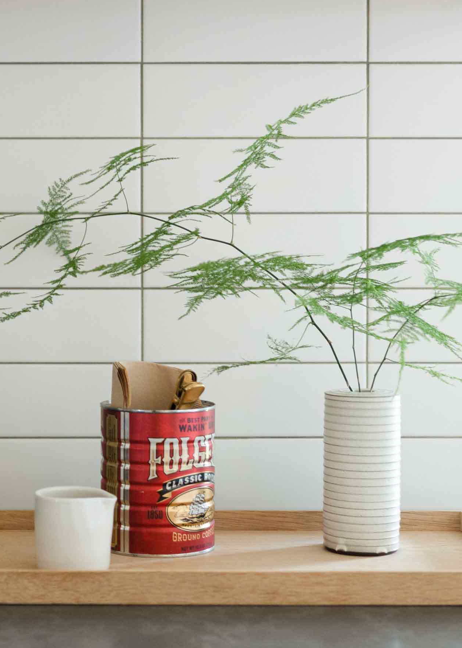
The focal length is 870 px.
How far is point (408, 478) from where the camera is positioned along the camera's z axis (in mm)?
1338

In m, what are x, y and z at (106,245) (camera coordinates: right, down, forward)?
(-0.19, -0.12, 1.31)

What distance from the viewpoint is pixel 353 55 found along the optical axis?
51.9 inches

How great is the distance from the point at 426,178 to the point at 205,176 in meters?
0.34

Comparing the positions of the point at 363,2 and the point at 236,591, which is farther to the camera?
the point at 363,2

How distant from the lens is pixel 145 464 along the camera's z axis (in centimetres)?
102

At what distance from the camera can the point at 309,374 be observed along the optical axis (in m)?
1.33

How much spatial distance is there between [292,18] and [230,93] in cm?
15

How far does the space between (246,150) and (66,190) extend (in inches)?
10.9

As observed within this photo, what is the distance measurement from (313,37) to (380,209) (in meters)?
0.28

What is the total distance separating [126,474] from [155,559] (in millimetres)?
105

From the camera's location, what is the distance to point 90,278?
1319 mm

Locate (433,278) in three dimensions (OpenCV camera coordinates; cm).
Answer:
(25, -6, 109)

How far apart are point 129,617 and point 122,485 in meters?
0.17

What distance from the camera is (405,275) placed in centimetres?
133

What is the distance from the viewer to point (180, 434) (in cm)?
103

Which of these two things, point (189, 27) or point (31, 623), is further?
point (189, 27)

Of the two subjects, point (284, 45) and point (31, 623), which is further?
point (284, 45)

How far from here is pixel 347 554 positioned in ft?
3.53

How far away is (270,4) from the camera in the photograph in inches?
51.6

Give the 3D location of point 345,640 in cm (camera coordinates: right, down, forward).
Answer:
(11, 30, 84)
